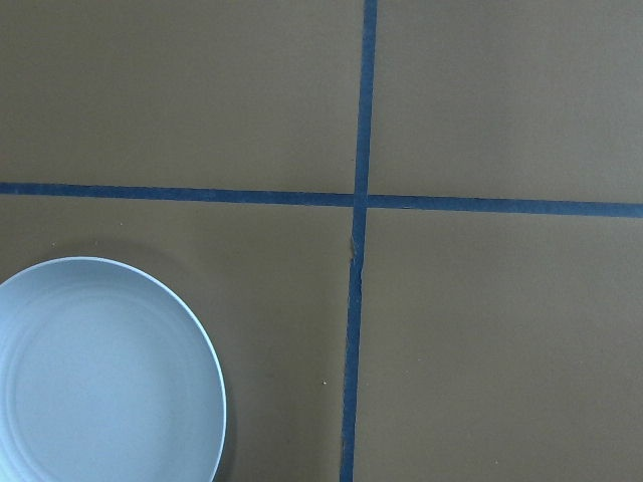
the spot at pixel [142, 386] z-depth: 37.1 centimeters.
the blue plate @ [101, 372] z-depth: 37.5 centimeters.
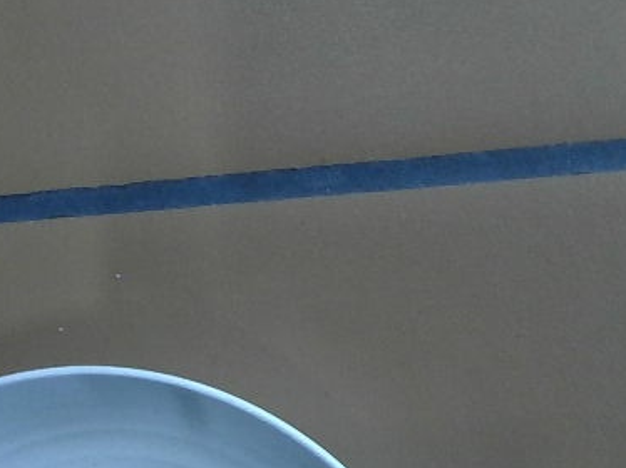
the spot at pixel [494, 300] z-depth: 24.6 centimeters.
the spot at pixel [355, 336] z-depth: 25.0 centimeters.
